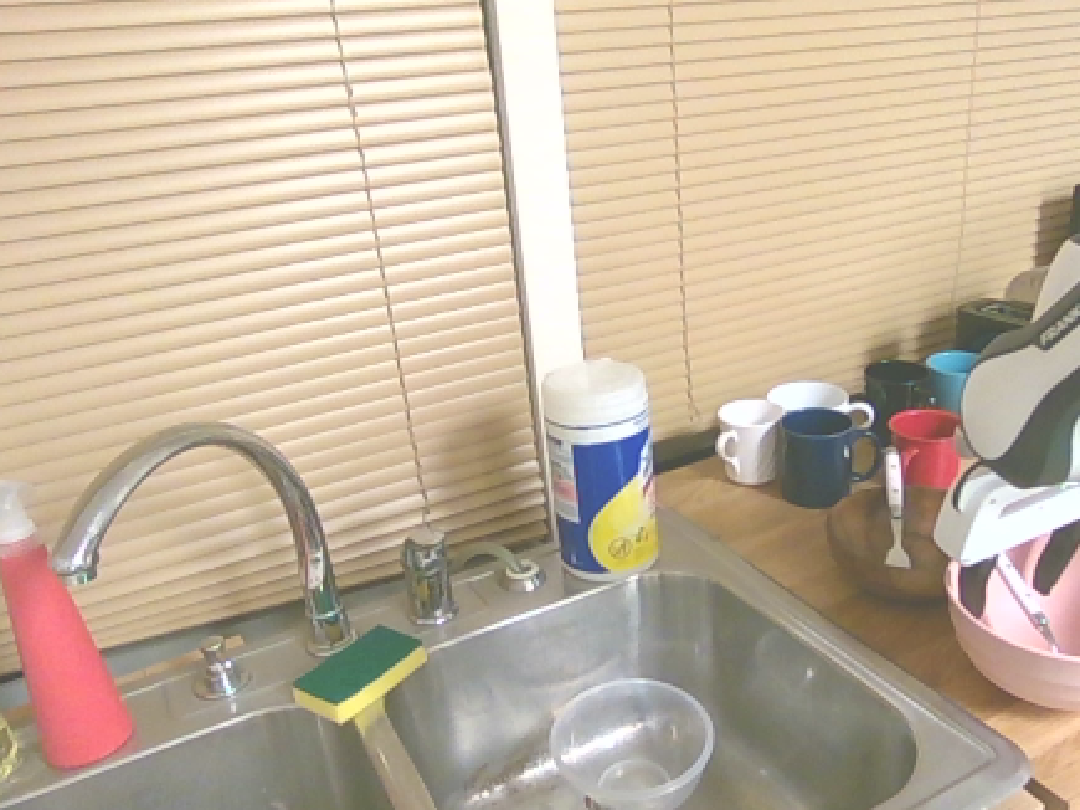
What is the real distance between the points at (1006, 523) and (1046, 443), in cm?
19.3
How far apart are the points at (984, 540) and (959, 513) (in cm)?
3.5
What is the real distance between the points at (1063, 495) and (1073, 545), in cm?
8.8
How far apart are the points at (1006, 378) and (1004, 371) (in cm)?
0.6
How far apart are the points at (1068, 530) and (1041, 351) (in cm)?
31.6
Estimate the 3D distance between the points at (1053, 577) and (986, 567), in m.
0.110
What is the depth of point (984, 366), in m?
0.632
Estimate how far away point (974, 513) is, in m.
0.739
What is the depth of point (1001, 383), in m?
0.610
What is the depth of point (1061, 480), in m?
0.612
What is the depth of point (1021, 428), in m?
0.597
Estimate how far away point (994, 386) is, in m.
0.616
